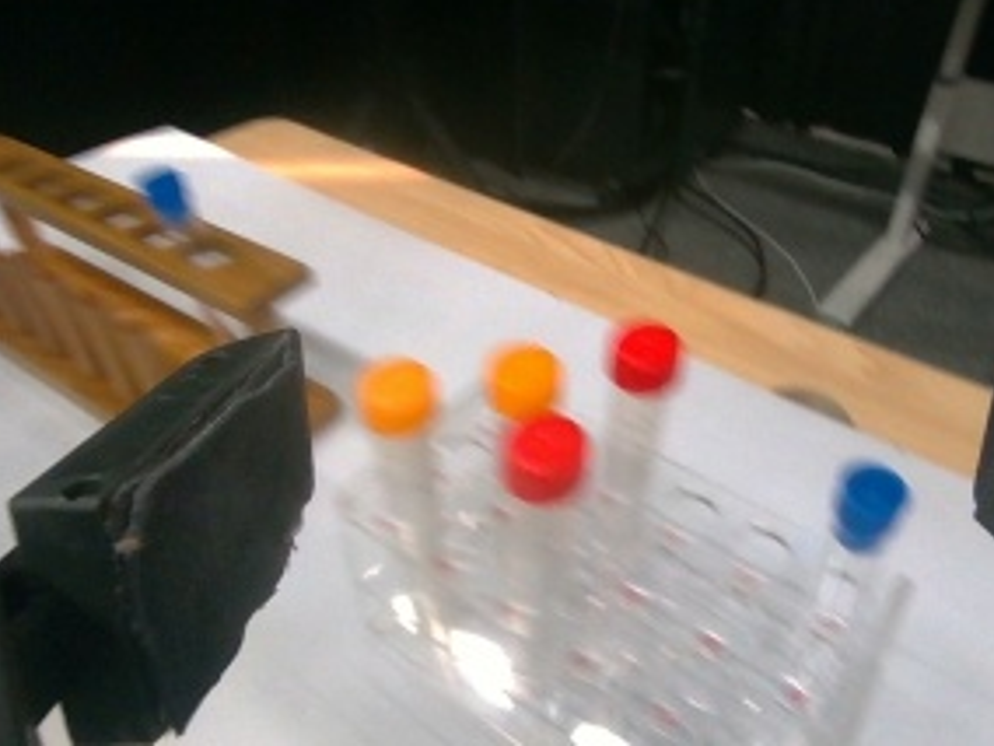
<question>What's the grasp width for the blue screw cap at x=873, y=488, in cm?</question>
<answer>1.3 centimetres.</answer>
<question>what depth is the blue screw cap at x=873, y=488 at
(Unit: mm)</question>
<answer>184 millimetres.</answer>
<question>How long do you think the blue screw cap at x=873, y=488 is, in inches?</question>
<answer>0.9 inches.</answer>
